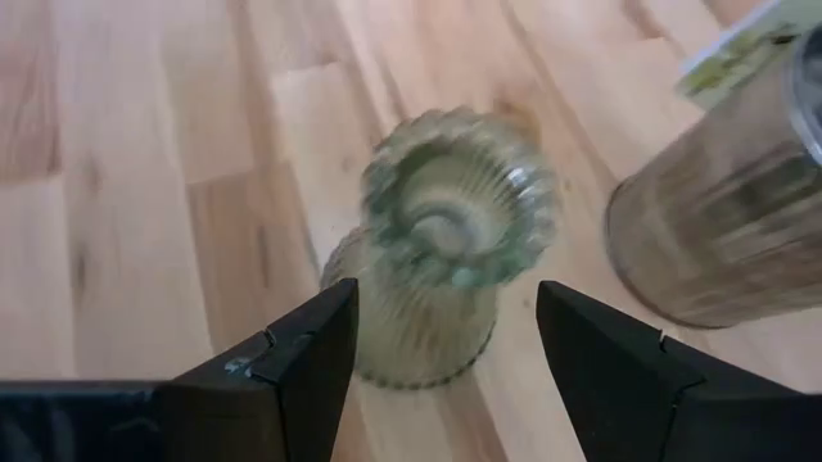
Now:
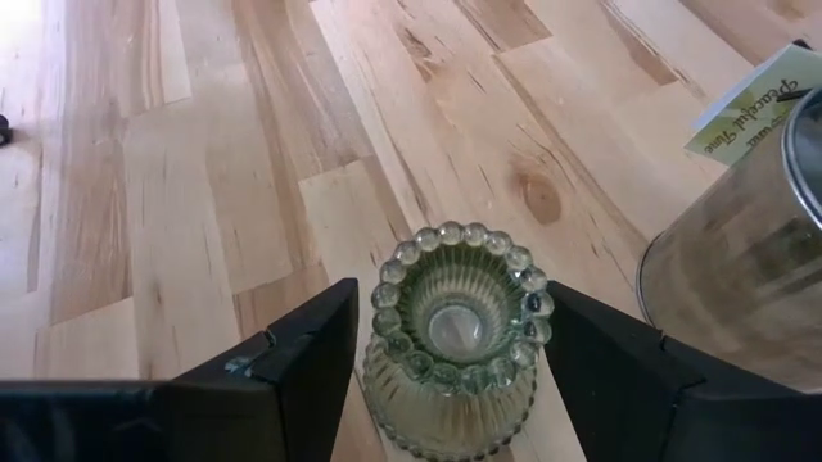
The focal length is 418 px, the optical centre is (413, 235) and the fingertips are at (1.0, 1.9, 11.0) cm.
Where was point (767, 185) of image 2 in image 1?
[762, 112]
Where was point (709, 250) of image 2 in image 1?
[689, 178]
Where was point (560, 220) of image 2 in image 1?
[538, 152]
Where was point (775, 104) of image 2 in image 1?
[766, 47]
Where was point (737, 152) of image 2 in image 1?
[718, 97]
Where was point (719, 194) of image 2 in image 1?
[707, 125]
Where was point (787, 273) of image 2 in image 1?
[766, 196]
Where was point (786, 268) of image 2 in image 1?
[766, 191]
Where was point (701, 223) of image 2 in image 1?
[684, 154]
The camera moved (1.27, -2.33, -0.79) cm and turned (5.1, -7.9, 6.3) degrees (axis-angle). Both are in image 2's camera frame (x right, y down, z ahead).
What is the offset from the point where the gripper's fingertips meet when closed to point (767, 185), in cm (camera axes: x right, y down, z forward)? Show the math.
In image 1: (762, 112)
Lens distortion: small
Without the rotation = (762, 112) rotated by (-5.1, 7.9, -6.3) degrees = (844, 93)
Parallax in y = 93 − 185 = -92 px
Pixels from centre = 93 − 235 = -142 px
Depth = (focal length × move down − pixels from centre × move ahead) / parallax = (418 × (-2.33) − (-142) × (-0.79)) / (-92) = (-973.94 − 112.18) / (-92) = -1086.12 / (-92) = 11.8 cm
Right of the camera = (x − centre x) × depth / focal length = (767 − 413) × 11.8 / 418 = 10.0 cm
Down from the camera = (y − centre y) × depth / focal length = (185 − 235) × 11.8 / 418 = -1.4 cm
Offset = (right, down, depth) − fingertips = (10.0, -1.4, 11.8) − (1.0, 1.9, 11.0) = (9.0, -3.3, 0.8) cm
Would the fingertips close on that exact spot? no
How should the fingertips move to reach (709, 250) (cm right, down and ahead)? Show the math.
In image 1: (689, 178)
Lens distortion: small
Without the rotation = (689, 178) rotated by (-5.1, 7.9, -6.3) degrees = (769, 175)
Parallax in y = 175 − 250 = -75 px
Pixels from centre = 175 − 235 = -60 px
Depth = (focal length × move down − pixels from centre × move ahead) / parallax = (418 × (-2.33) − (-60) × (-0.79)) / (-75) = (-973.94 − 47.4) / (-75) = -1021.34 / (-75) = 13.6 cm
Right of the camera ≈ 9.8 cm
Down from the camera ≈ 0.5 cm
Offset = (right, down, depth) − fingertips = (9.8, 0.5, 13.6) − (1.0, 1.9, 11.0) = (8.8, -1.4, 2.6) cm
Would the fingertips close on that exact spot? no
